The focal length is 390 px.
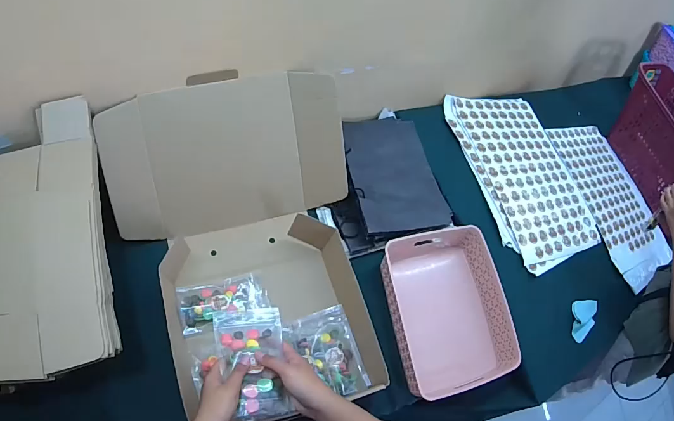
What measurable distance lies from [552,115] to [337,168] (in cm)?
84.6

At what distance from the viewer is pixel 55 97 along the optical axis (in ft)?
1.812

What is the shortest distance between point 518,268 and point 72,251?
0.866 meters

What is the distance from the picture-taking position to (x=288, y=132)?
78.0 cm

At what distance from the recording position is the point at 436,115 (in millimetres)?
1027

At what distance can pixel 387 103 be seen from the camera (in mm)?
978

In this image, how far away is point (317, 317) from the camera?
0.698 m

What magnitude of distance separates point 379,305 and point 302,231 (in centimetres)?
21.7

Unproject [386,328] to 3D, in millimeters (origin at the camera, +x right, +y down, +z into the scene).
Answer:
(101, 230, 733)

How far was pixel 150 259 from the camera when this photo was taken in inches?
28.24

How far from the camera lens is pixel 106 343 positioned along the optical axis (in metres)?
0.427

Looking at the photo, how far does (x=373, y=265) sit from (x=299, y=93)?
1.252ft

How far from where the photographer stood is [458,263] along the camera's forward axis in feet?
2.728

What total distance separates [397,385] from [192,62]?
2.390ft

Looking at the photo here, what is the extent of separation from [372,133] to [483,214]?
0.328 m

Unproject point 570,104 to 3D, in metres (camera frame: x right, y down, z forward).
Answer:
(0.875, -0.347, 1.202)

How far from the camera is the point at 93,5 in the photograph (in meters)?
0.545

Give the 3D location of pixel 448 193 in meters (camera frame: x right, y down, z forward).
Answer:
(0.264, -0.036, 0.892)
